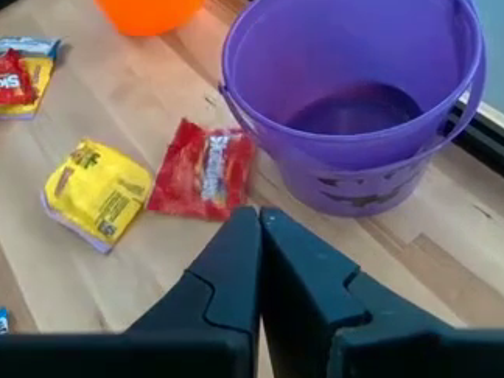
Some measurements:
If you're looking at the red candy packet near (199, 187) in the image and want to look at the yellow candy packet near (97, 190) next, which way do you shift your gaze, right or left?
left
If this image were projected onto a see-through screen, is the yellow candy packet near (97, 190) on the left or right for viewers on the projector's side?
left
